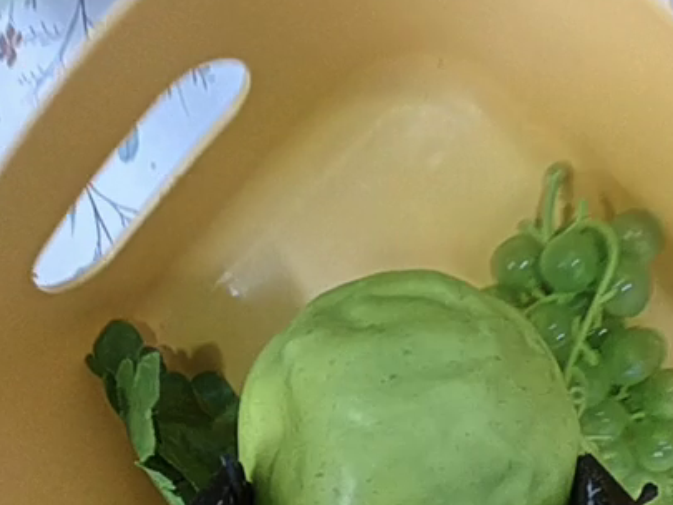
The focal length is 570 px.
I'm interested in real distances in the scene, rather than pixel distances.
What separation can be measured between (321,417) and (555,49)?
0.10 meters

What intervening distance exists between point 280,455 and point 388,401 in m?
0.02

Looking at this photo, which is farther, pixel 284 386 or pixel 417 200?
pixel 417 200

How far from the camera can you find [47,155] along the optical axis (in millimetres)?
104

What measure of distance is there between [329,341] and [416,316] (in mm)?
15

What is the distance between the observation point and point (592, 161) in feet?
0.58

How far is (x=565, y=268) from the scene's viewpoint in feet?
0.53

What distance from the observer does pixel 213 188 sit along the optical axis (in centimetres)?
17.9

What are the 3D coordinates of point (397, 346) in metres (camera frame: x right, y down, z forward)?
(0.009, 0.014, 0.086)

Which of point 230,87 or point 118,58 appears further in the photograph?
point 230,87

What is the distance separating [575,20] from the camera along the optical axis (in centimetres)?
9.9

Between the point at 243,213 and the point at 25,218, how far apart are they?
9.7 cm

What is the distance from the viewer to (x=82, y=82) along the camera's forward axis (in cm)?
9.5

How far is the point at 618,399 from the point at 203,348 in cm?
15.5

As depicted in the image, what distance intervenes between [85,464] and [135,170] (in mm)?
115

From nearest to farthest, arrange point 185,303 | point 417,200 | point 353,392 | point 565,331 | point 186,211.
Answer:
point 353,392 → point 565,331 → point 186,211 → point 417,200 → point 185,303

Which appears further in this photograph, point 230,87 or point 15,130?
point 15,130

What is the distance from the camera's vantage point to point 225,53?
118 mm

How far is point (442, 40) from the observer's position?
0.16m

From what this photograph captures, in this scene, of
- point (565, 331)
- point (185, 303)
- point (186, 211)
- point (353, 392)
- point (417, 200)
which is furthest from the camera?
point (185, 303)

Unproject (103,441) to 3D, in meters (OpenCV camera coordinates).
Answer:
(-0.079, 0.064, 0.174)

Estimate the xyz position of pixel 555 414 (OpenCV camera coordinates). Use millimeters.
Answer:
(35, 27, 86)

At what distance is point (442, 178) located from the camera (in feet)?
0.64
